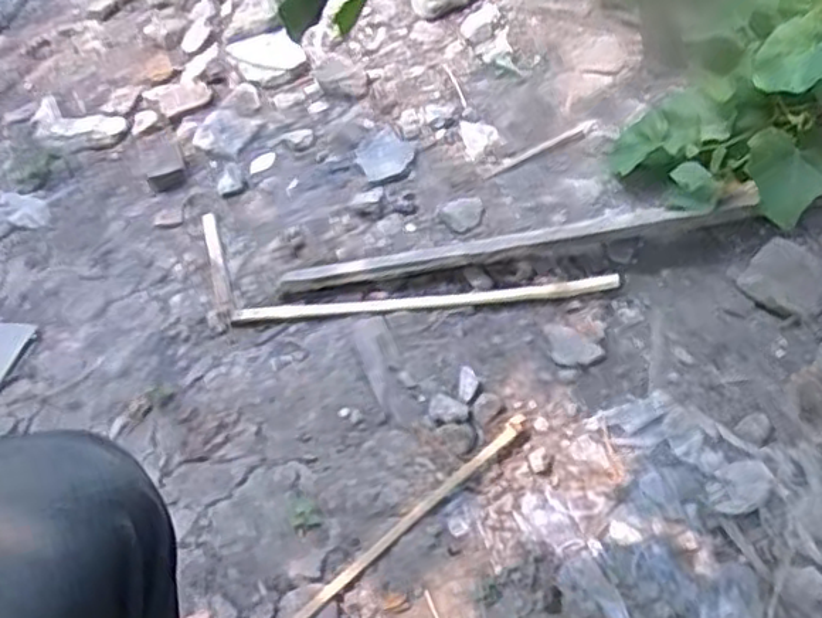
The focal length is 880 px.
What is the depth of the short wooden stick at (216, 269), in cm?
125.7
